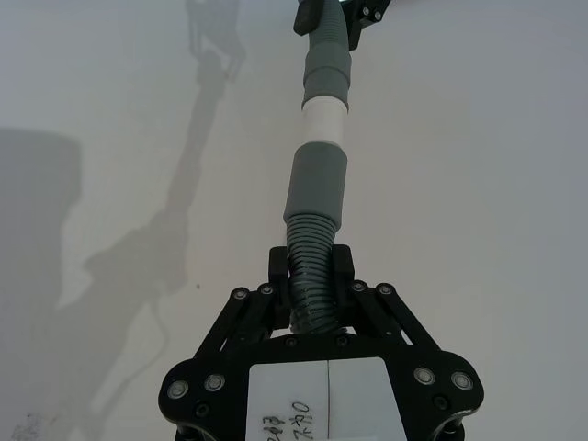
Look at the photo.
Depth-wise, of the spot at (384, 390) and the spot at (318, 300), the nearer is the spot at (384, 390).
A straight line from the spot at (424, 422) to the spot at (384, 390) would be 1.3 centimeters long.
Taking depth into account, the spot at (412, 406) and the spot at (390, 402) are 0.6 centimeters apart.
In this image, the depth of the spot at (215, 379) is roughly 10.9 centimeters.
